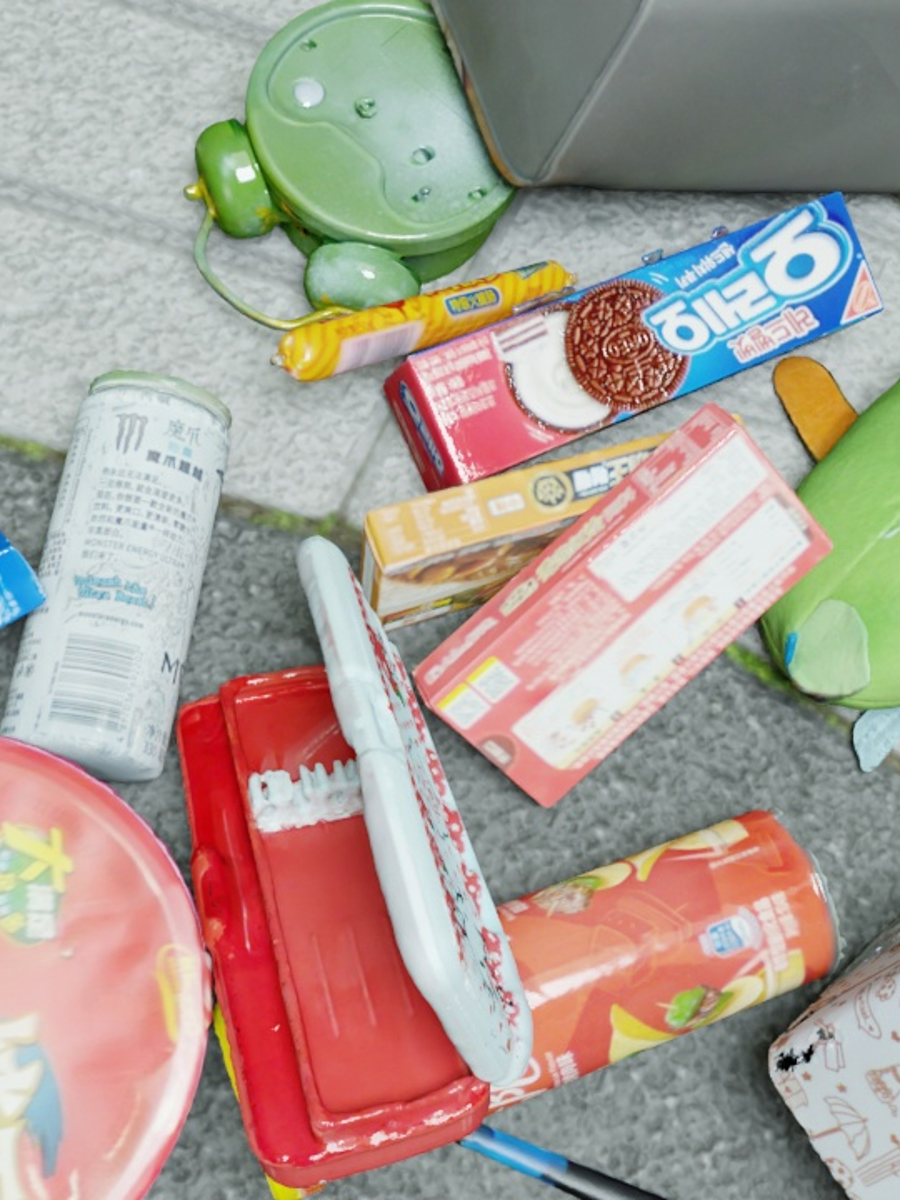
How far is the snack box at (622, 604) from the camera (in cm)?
57.5
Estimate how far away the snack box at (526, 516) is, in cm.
60.1
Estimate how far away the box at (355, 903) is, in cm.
49.7
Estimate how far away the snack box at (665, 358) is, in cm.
63.8
